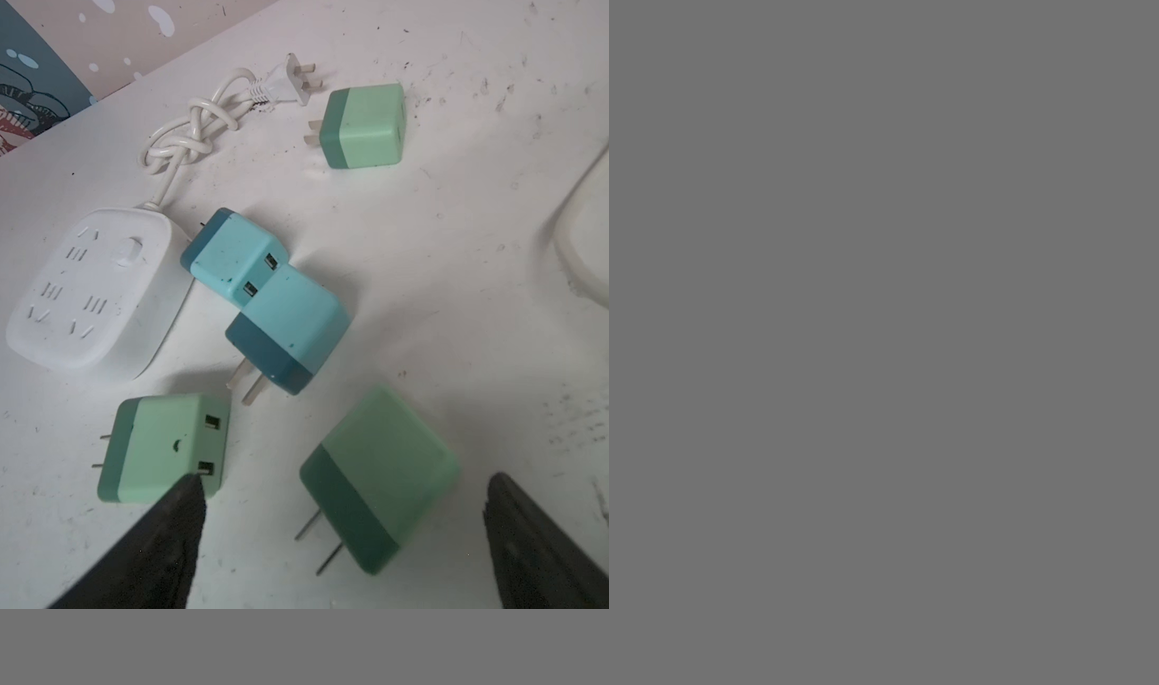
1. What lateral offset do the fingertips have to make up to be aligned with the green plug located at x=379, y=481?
1.3 cm right or so.
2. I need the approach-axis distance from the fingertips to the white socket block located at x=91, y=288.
12.0 cm along the approach axis.
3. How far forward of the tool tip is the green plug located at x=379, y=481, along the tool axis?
Approximately 2.0 cm.
